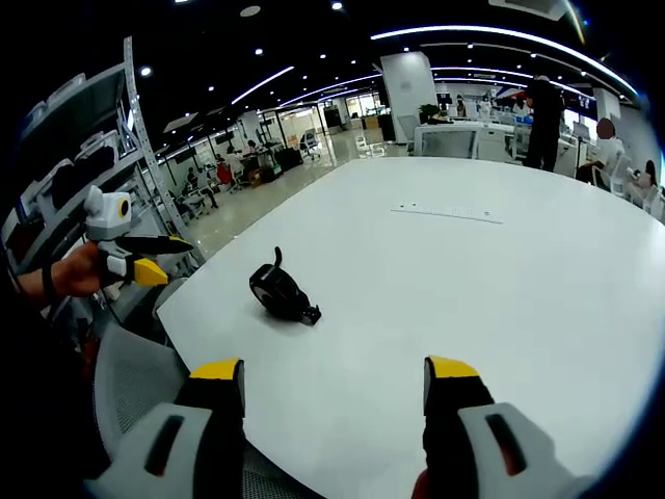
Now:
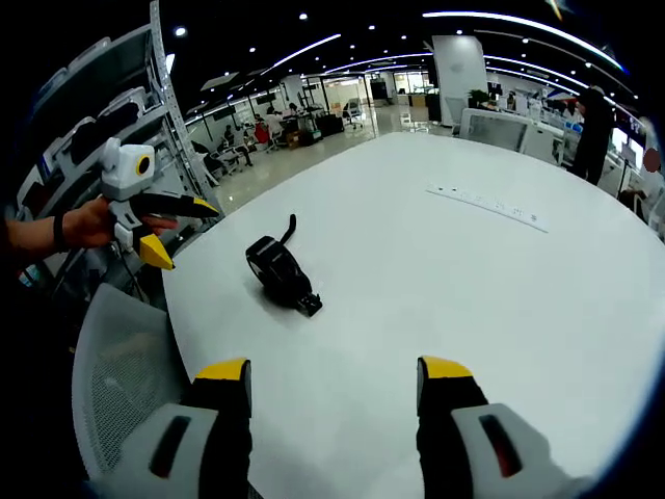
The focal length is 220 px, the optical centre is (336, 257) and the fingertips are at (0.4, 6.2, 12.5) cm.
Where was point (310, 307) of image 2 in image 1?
[312, 317]
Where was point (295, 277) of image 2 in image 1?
[295, 295]
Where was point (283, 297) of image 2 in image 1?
[287, 313]
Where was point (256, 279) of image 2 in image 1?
[258, 303]
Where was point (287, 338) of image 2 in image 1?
[293, 348]
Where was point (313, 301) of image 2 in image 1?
[313, 312]
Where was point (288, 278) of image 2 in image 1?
[290, 295]
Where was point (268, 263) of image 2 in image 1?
[273, 285]
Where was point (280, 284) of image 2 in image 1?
[284, 301]
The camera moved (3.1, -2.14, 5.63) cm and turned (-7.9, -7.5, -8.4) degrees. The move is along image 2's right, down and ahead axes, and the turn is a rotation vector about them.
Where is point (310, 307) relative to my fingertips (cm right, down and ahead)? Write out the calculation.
In image 1: (312, 317)
Lens distortion: small
With the camera's turn undone = (312, 317) rotated by (7.9, 7.5, 8.4) degrees = (335, 283)
Disparity in x = 335 - 310 = 25 px
Pixels from centre = 335 - 336 = -1 px
Depth = (focal length * move right - pixels from centre * move ahead) / disparity = (220 * 3.1 - (-1) * 5.63) / 25 = (682 - (-5.63)) / 25 = 687.63 / 25 = 27.5 cm
Right of the camera ~ -3.3 cm
Down from the camera ~ 6.4 cm
From the fingertips = (right, down, depth) - fingertips = (-3.3, 6.4, 27.5) - (0.4, 6.2, 12.5) = (-3.7, 0.2, 15.0) cm
Would closing now pinch that exact spot? no
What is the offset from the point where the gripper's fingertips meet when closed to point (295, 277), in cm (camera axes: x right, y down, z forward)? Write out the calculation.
In image 1: (295, 295)
Lens distortion: small
With the camera's turn undone = (295, 295) rotated by (7.9, 7.5, 8.4) degrees = (322, 260)
Disparity in x = 322 - 295 = 27 px
Pixels from centre = 322 - 336 = -14 px
Depth = (focal length * move right - pixels from centre * move ahead) / disparity = (220 * 3.1 - (-14) * 5.63) / 27 = (682 - (-78.82)) / 27 = 760.82 / 27 = 28.2 cm
Right of the camera = (x - centre x) * depth / focal length = (295 - 336) * 28.2 / 220 = -5.3 cm
Down from the camera = (y - centre y) * depth / focal length = (277 - 257) * 28.2 / 220 = 2.6 cm
From the fingertips = (right, down, depth) - fingertips = (-5.3, 2.6, 28.2) - (0.4, 6.2, 12.5) = (-5.7, -3.6, 15.7) cm
Would closing now pinch that exact spot? no
